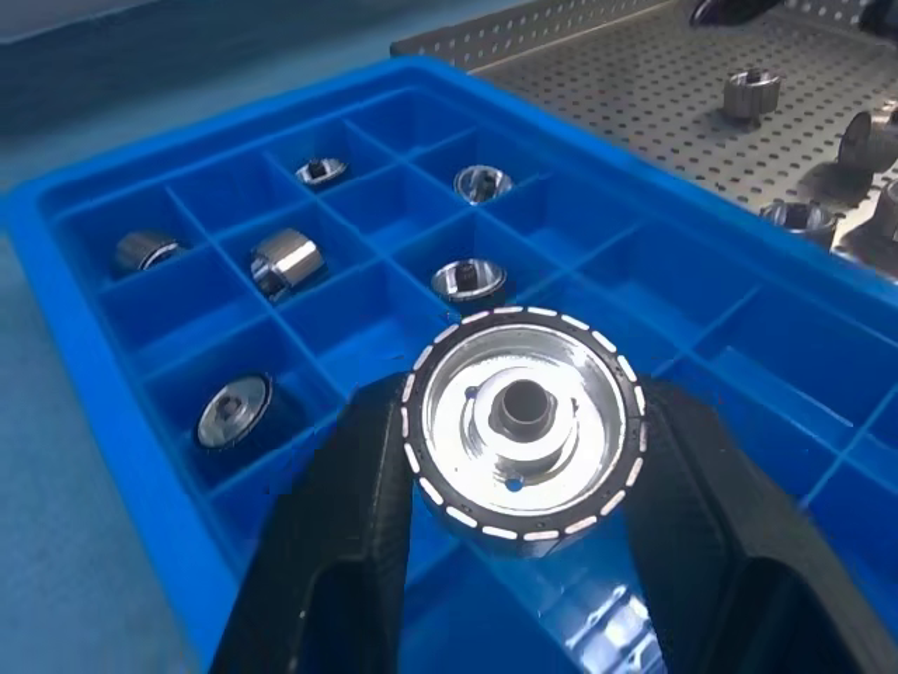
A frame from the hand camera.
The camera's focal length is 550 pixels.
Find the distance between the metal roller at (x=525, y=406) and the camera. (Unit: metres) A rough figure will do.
Around 0.09m.

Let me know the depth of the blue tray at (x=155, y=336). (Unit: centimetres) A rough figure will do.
That's 24cm.

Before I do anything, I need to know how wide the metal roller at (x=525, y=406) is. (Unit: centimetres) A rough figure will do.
It measures about 4cm.

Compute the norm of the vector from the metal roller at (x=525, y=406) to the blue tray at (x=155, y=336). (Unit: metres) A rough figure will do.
I get 0.21m.

